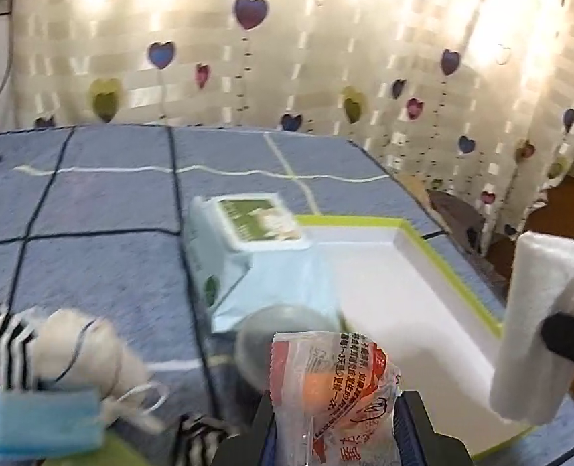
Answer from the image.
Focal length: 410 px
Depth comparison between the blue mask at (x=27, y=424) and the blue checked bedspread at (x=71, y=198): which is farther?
blue checked bedspread
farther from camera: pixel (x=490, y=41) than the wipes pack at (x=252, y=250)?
yes
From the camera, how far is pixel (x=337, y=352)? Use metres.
0.106
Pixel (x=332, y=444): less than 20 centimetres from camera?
yes
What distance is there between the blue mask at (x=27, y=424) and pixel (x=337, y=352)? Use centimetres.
14.3
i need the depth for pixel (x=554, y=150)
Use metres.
0.765
